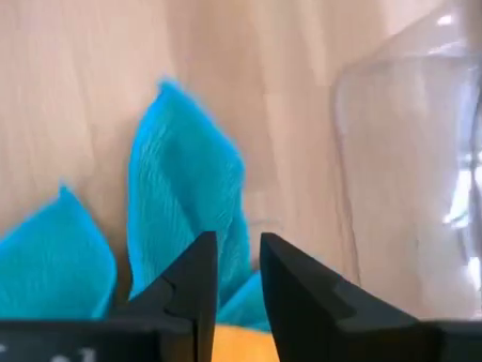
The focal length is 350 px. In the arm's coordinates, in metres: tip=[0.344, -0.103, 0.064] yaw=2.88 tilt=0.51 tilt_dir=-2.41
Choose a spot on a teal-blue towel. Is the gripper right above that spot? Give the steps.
Teal-blue towel: at (180, 187)
Where the gripper would land: (192, 237)
Error right in the picture ≈ -0.008 m
Error up in the picture ≈ 0.024 m
Picture right, in the arm's axes = (cos(yaw), sin(yaw)) = (cos(2.88), sin(2.88)) = (-0.966, 0.259)
Picture up, in the arm's axes = (-sin(yaw), cos(yaw)) = (-0.259, -0.966)
Move = error right * picture right + error up * picture up = -0.008 * (-0.966, 0.259) + 0.024 * (-0.259, -0.966) = (0.002, -0.025) m
New position = tip + move = (0.344, -0.103) + (0.002, -0.025) = (0.346, -0.128) m
Length of the move = sqrt(0.002^2 + (-0.025)^2) = 0.025 m
Lined up (within 0.02 m)? 0.025 >= 0.02, so no
